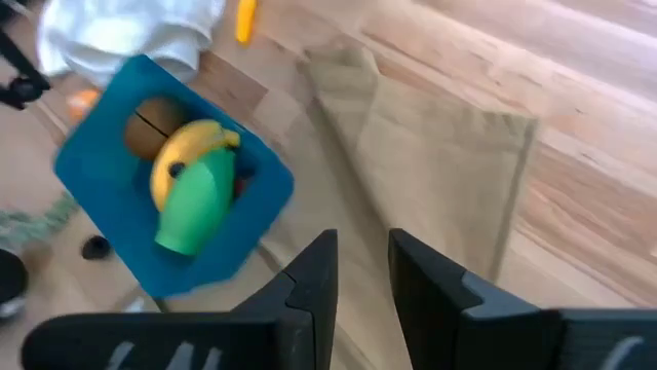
Distance (the surface at (520, 222), the surface at (476, 225))	1.1 inches
estimated depth of the surface at (476, 225)	9.2 inches
range to the surface at (463, 37)	10.7 inches
the surface at (594, 281) depth	8.2 inches
more remote of the surface at (62, 62) and the surface at (559, 232)	the surface at (62, 62)
the surface at (520, 222) camera range	9.0 inches
depth reading for the surface at (564, 58)	9.7 inches
